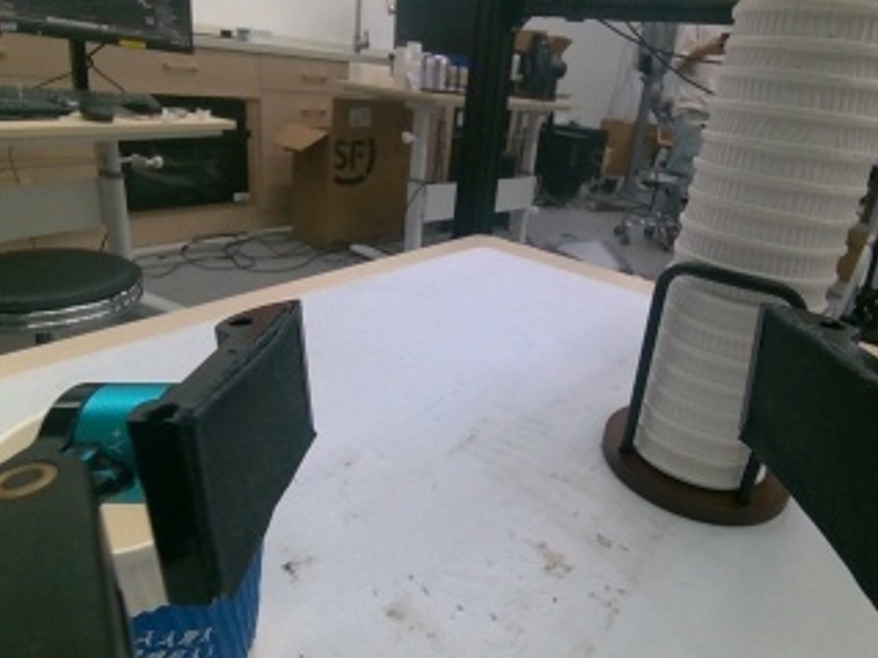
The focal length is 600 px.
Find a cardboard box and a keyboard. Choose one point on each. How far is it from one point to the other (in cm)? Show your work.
Cardboard box: at (350, 169), depth ≈ 258.7 cm
Keyboard: at (45, 108), depth ≈ 131.2 cm
Offset in the image plane ≈ 46.4 cm
Depth offset = 258.7 − 131.2 = 127.5 cm
Straight-line distance = √(offset in the image plane² + depth offset²) = √(46.4² + 127.5²) = 135.7 cm
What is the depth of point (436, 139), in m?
2.391
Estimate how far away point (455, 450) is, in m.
0.344
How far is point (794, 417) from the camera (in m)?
0.084
